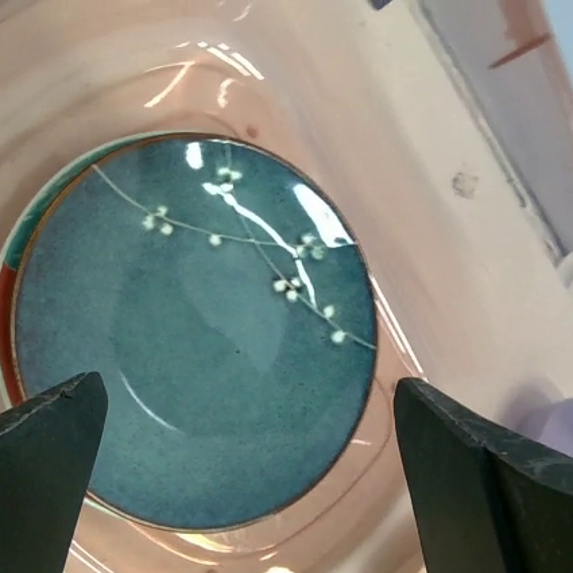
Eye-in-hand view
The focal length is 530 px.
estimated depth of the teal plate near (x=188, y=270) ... 0.295 m
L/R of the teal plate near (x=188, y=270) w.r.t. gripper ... left
